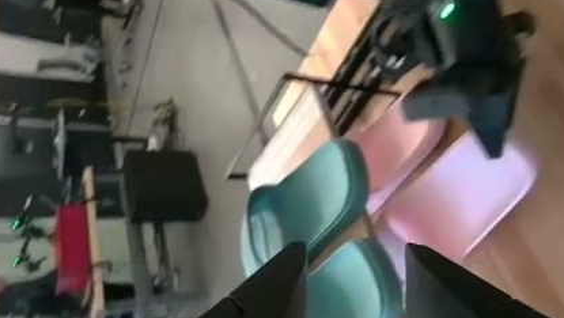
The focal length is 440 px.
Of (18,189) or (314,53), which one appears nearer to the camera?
(314,53)

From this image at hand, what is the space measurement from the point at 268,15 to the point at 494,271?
2.681 meters

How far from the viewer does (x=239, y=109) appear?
320.6 cm

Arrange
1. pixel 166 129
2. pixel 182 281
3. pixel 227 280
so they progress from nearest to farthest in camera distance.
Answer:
pixel 227 280
pixel 182 281
pixel 166 129

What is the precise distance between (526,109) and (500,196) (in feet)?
0.344

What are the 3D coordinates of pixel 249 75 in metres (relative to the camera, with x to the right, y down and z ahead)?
(-0.215, -0.571, 3.107)

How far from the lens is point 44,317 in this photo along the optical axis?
3.467 m

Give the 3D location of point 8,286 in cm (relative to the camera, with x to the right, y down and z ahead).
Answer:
(-212.4, 99.8, 355.5)

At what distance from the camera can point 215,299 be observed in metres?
3.420

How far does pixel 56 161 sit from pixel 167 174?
126.3cm

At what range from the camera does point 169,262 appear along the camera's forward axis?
3797mm

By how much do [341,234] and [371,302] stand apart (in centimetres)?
8.7

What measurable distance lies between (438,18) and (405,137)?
269 millimetres

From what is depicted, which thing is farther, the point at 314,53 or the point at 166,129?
the point at 166,129

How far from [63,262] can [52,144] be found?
1496 mm

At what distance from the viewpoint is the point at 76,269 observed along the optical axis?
329.2 cm

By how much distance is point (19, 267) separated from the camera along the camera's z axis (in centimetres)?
365.4

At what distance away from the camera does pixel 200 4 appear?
405.3cm

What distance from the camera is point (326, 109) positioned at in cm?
50.0

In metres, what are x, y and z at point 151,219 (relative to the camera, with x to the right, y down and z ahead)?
(-1.030, 0.487, 3.589)

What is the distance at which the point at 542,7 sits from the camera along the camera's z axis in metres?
0.423

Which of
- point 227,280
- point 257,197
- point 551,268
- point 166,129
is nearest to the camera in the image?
point 551,268

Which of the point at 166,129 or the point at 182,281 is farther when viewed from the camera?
the point at 166,129
